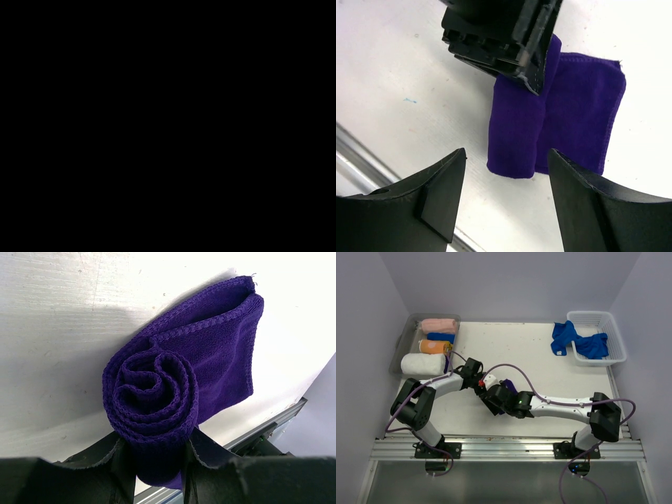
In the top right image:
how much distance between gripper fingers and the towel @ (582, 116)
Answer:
5.4 inches
